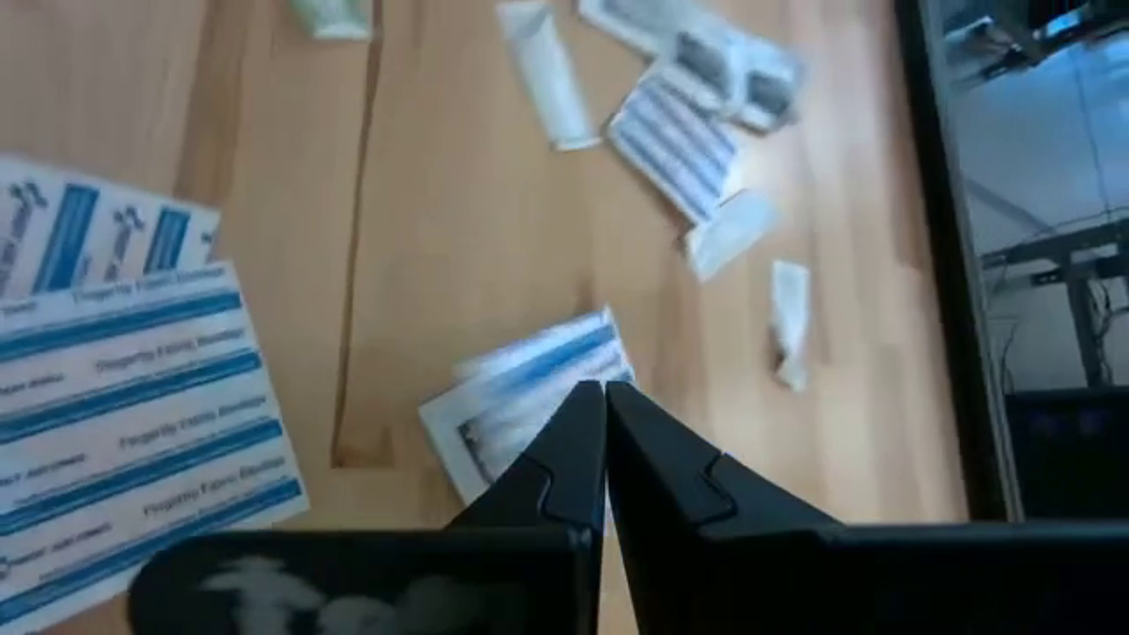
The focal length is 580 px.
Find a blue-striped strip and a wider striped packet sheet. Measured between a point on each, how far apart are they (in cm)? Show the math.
Blue-striped strip: pixel (80, 196), depth ~ 12.7 cm
Wider striped packet sheet: pixel (147, 455), depth ~ 12.5 cm
Difference across the image ~ 6.0 cm
Depth difference = 12.7 - 12.5 = 0.2 cm
Total distance = sqrt(difference across the image**2 + depth difference**2) = sqrt(6.0**2 + 0.2**2) = 6.0 cm
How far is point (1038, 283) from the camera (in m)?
2.381
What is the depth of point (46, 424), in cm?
11.7
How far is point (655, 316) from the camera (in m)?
0.221
